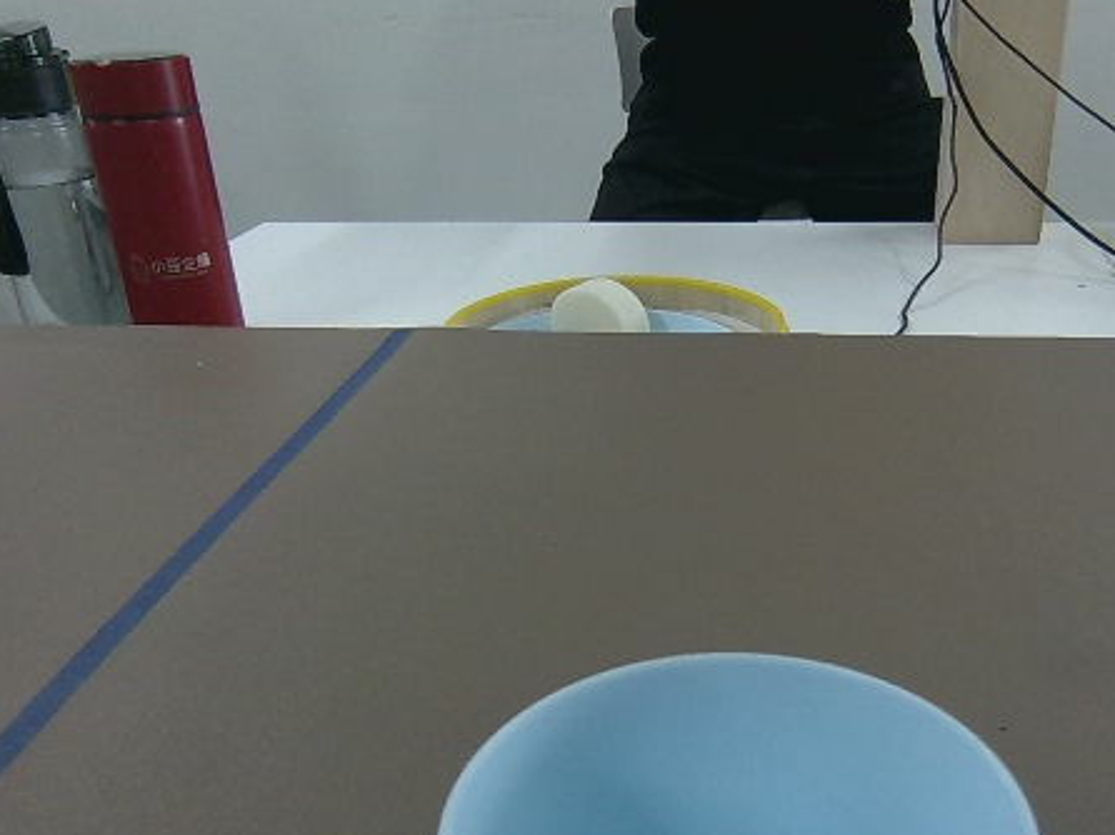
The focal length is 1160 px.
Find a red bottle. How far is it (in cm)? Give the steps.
Position in the image: (153, 193)
Edges: (105, 204), (213, 180)
Span in the image = √((213 - 105)² + (204 - 180)²) = 111 px
Physical span ≈ 6.0 cm
Depth = focal length × physical span / span in the image = 1160 × 6.0 / 111 = 62.7 cm
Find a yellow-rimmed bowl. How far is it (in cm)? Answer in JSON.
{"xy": [713, 301], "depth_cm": 79.0}
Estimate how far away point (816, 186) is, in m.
1.447
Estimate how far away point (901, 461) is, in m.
0.448
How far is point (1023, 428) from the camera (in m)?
0.472
